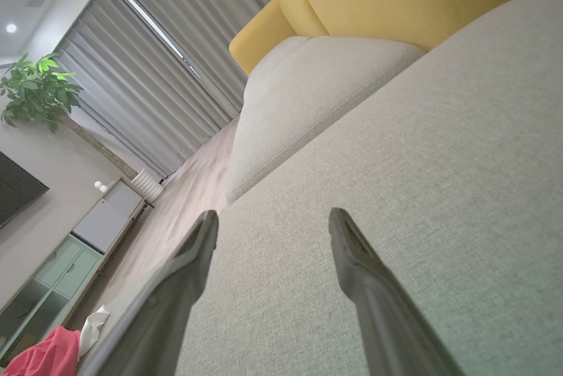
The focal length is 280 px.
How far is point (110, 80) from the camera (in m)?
3.476
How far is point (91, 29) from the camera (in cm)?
319.7
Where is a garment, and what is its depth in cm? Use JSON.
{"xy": [48, 354], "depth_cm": 41.8}
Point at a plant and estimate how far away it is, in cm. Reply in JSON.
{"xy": [39, 86], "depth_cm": 267.0}
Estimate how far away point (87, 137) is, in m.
3.110
